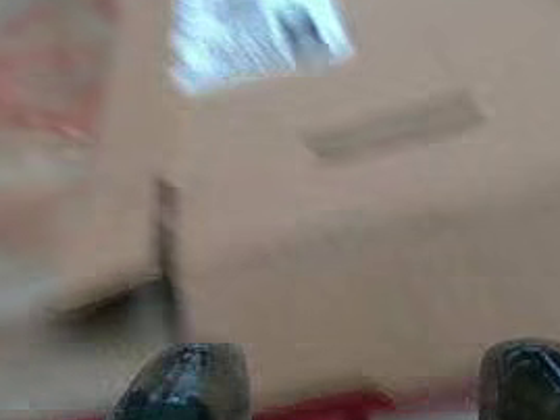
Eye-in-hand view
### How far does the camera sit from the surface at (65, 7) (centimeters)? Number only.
38.0

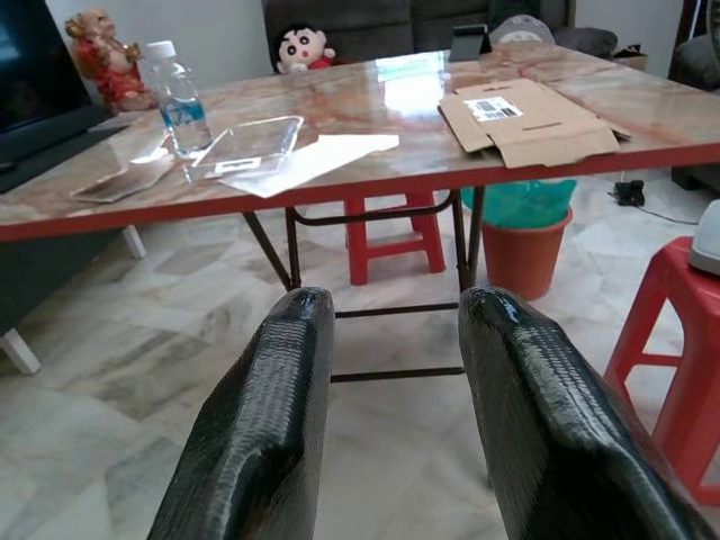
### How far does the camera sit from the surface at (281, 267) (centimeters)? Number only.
94.7

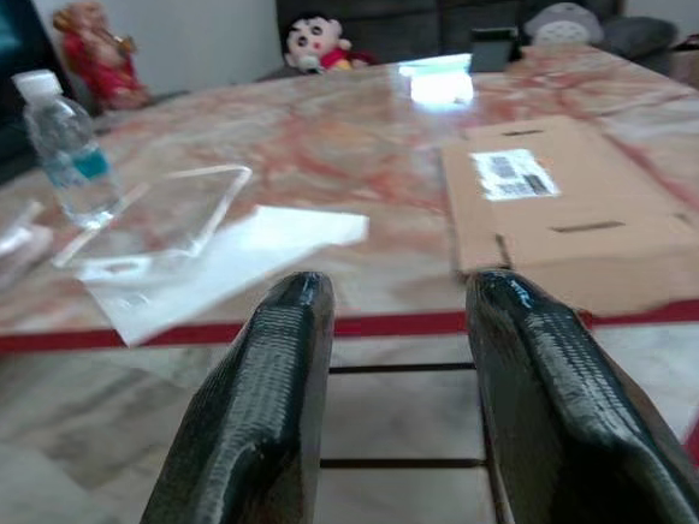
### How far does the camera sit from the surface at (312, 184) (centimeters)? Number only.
45.5

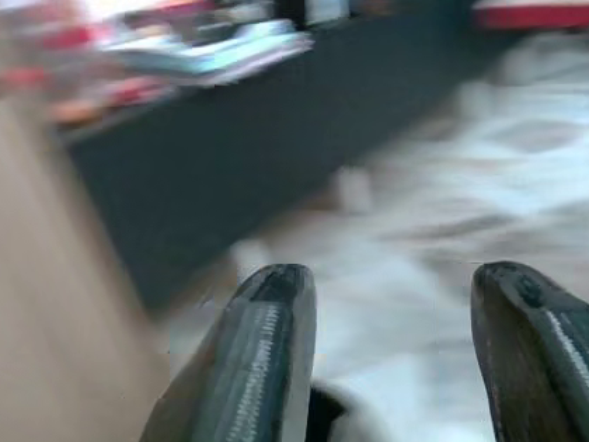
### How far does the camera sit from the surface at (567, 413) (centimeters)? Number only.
5.8

